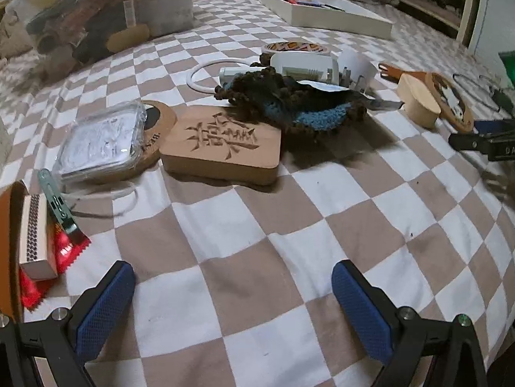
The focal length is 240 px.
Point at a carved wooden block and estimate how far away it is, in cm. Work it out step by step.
Pixel: (222, 142)
Opposite edges: (165, 136), (280, 152)
Size in pixels = sqrt((280 - 165)^2 + (152 - 136)^2) = 116 px
True size: about 7.5 cm
Depth = focal length * true size / size in pixels = 240 * 7.5 / 116 = 15.5 cm
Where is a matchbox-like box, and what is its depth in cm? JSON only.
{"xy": [34, 232], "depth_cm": 10.1}
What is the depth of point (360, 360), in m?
0.08
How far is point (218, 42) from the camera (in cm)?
31.0
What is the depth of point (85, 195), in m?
0.14
